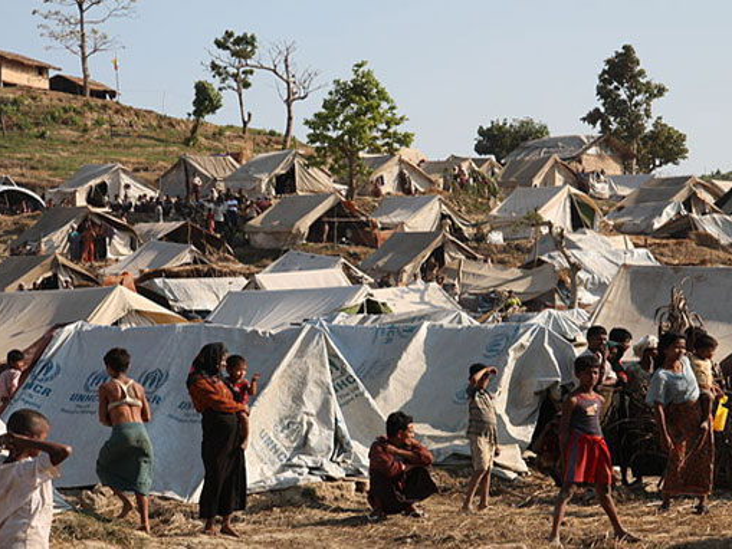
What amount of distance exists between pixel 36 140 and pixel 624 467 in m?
51.7

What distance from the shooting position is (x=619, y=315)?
43.1ft

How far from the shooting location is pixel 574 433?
699 cm

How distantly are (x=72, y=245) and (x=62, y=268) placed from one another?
6.48 meters

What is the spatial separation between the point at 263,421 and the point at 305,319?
671 centimetres

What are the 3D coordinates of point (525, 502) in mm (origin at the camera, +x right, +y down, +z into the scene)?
(1187, 1698, 8752)

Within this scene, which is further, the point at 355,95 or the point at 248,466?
the point at 355,95

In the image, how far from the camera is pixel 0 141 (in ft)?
181

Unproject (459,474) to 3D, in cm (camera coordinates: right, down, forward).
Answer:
(79, 170, 993)

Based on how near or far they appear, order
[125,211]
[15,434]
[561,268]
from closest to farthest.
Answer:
[15,434] < [561,268] < [125,211]

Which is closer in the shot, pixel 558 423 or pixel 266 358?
pixel 558 423

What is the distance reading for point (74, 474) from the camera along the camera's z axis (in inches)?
376

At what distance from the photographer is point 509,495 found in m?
9.12

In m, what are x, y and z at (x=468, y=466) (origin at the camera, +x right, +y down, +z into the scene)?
(0.88, 1.66, 10.12)

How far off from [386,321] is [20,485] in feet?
29.5

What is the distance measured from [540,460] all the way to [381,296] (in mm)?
9826

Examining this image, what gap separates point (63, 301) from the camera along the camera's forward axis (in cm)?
1478

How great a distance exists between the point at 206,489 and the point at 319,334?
8.83 ft

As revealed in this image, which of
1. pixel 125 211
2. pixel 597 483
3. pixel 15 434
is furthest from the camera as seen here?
pixel 125 211

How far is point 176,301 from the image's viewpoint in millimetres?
22249

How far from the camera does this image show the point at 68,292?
15016 mm

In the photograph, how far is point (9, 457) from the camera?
4.99 metres
